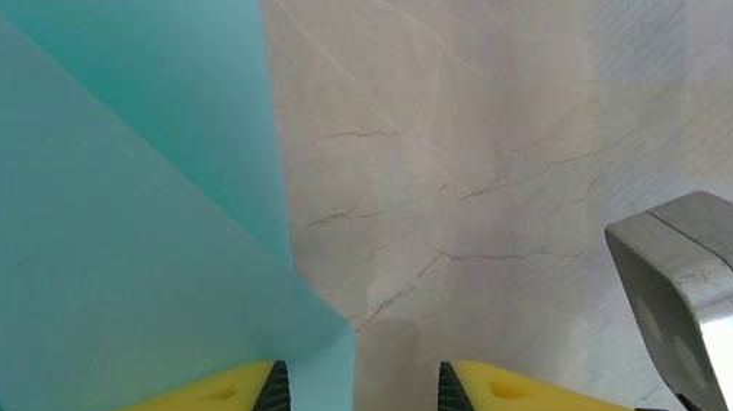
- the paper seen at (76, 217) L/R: Left
